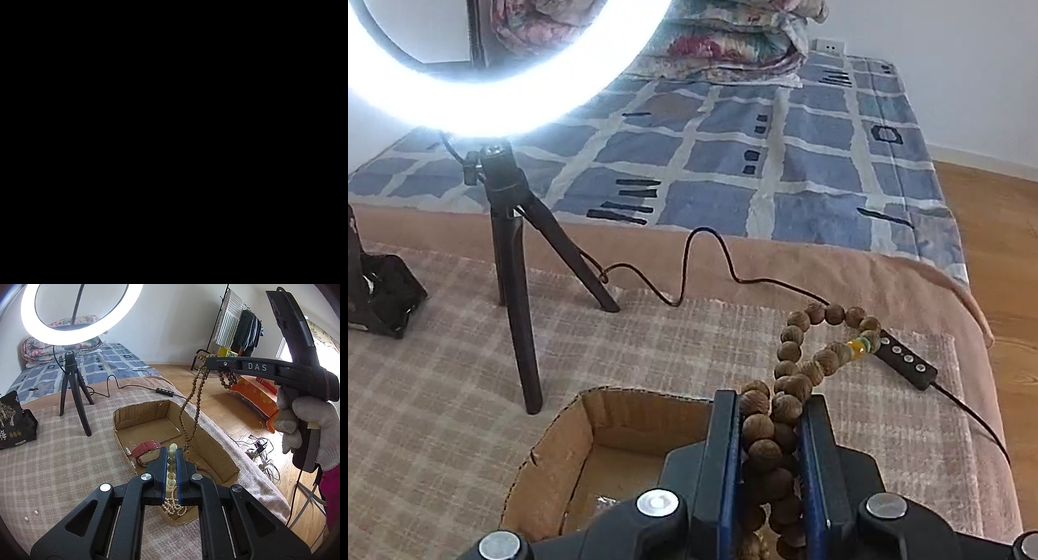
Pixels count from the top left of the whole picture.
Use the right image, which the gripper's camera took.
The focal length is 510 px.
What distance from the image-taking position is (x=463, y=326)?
45.7 centimetres

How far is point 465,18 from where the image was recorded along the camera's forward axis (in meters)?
0.99

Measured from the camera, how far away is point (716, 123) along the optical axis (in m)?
0.87

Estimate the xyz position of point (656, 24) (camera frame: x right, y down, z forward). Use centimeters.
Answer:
(-2.2, -13.4, 24.6)

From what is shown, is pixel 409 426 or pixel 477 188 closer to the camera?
pixel 409 426

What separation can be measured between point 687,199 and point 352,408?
0.47m

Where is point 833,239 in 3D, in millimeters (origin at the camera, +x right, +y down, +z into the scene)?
(166, -48, 590)

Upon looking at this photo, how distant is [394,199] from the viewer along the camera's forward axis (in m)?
0.68

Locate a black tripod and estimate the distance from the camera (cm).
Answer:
(508, 228), 35.7 cm

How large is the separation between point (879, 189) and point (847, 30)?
0.89 meters

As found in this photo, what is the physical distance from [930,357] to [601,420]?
11.32 inches

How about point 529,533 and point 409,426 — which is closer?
point 529,533

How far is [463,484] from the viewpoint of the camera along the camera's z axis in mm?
330

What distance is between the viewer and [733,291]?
496mm

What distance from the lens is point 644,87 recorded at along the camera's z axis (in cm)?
102.5

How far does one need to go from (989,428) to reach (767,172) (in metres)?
0.49

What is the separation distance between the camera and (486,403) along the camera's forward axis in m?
0.39

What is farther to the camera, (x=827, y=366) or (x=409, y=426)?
(x=409, y=426)
